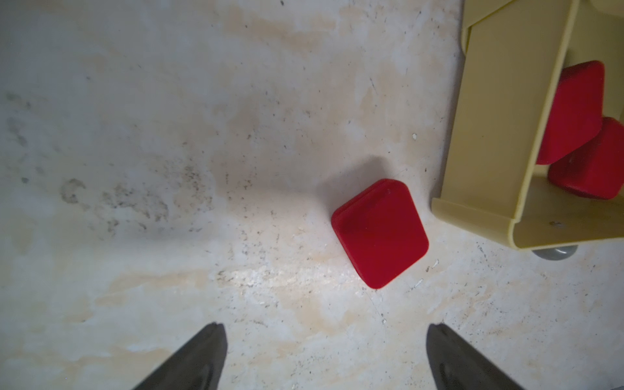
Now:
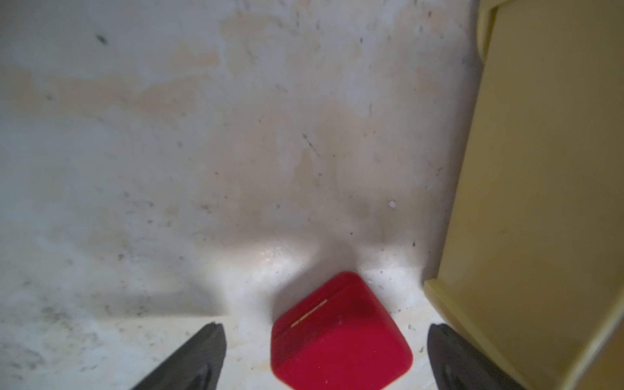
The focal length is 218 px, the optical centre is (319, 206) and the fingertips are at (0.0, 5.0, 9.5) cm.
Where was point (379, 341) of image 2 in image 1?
[409, 221]
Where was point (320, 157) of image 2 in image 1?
[377, 94]
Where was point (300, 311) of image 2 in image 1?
[354, 202]
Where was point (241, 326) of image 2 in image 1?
[308, 215]
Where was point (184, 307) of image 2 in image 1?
[276, 187]
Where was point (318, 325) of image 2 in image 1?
[370, 202]
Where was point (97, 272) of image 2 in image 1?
[230, 144]
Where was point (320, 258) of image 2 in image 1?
[368, 167]
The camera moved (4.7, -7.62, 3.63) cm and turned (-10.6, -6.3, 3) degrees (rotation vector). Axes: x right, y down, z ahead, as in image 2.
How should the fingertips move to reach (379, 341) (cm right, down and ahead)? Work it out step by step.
Same point in image 1: (409, 221)
Lens distortion: small
Without the rotation = (409, 221) rotated by (10.6, 6.3, -3) degrees = (439, 175)
Parallax in y = 175 - 341 = -166 px
Pixels from centre = 175 - 206 = -31 px
Depth = (focal length · move down - pixels from centre · move ahead) / parallax = (218 · (-7.62) - (-31) · 3.63) / (-166) = (-1661.16 - (-112.53)) / (-166) = -1548.63 / (-166) = 9.3 cm
Right of the camera ≈ 2.5 cm
Down from the camera ≈ 5.4 cm
From the fingertips = (right, down, depth) - fingertips = (2.5, 5.4, 9.3) - (0.0, 5.0, 9.5) = (2.5, 0.4, -0.2) cm
Would closing now pinch that exact spot? maybe
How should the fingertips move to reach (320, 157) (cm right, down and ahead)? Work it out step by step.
Same point in image 1: (377, 94)
Lens distortion: small, but non-square pixels can throw off triangulation
Estimated depth ≈ 8.4 cm
Right of the camera = (x - centre x) · depth / focal length = (320 - 319) · 8.4 / 218 = 0.0 cm
Down from the camera = (y - centre y) · depth / focal length = (157 - 206) · 8.4 / 218 = -1.9 cm
From the fingertips = (right, down, depth) - fingertips = (0.0, -1.9, 8.4) - (0.0, 5.0, 9.5) = (0.0, -6.9, -1.1) cm
Would closing now pinch that exact spot? no
